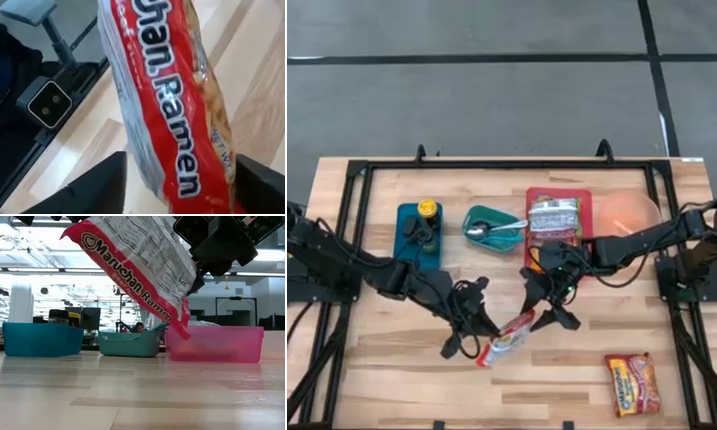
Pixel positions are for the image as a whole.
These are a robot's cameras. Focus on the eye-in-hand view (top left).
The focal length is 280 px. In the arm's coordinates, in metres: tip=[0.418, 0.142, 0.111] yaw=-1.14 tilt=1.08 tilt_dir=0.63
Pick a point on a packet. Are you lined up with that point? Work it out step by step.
Packet: pixel (170, 108)
Where the gripper would land if lowered straight down: (179, 164)
Gap right in the picture ≈ 0.008 m (measured parallel to the ground, though from here the point appears left of the landing spot)
Gap up in the picture ≈ -0.005 m (measured parallel to the ground, though from here the point appears above the landing spot)
Picture right, in the arm's axes = (cos(yaw), sin(yaw)) = (cos(-1.14), sin(-1.14)) = (0.418, -0.909)
Picture up, in the arm's axes = (-sin(yaw), cos(yaw)) = (0.909, 0.418)
Move = gap right × picture right + gap up × picture up = 0.008 × (0.418, -0.909) + (-0.005) × (0.909, 0.418) = (-0.001, -0.009) m
New position = tip + move = (0.418, 0.142) + (-0.001, -0.009) = (0.417, 0.133) m
Distance to move = √((-0.001)² + (-0.009)²) = 0.009 m
Lined up (within 0.02 m)? 0.009 < 0.02, so yes
